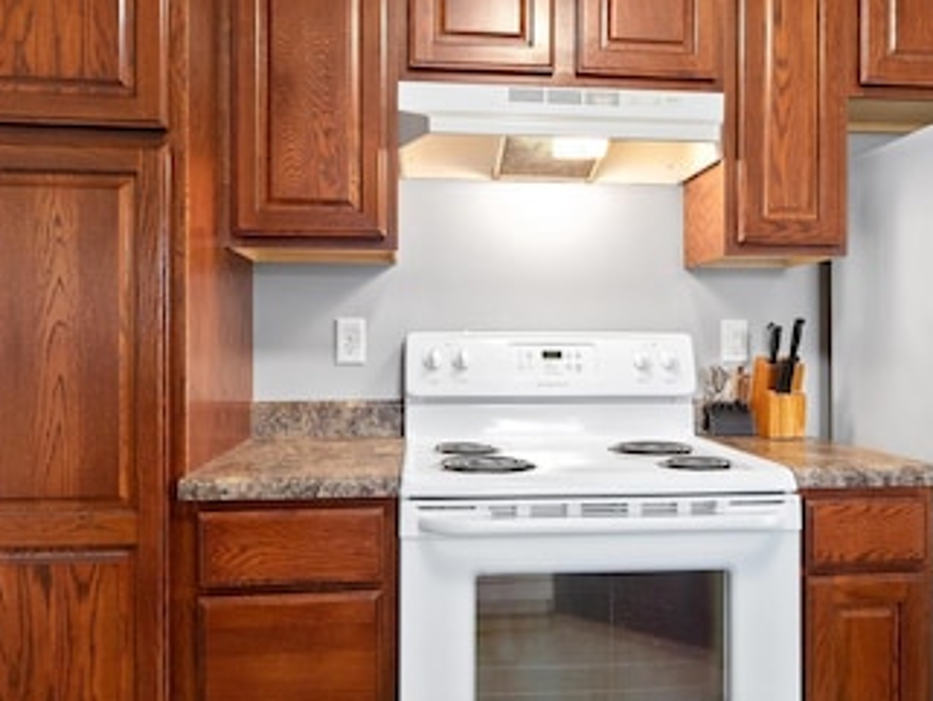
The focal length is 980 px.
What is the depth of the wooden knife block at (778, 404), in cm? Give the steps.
Opposite edges: (764, 357), (765, 439)
Actual size ≈ 22.3 cm
Size in pixels = √((765 - 764)² + (439 - 357)²) = 82 px
Depth = focal length × actual size / size in pixels = 980 × 22.3 / 82 = 266.5 cm
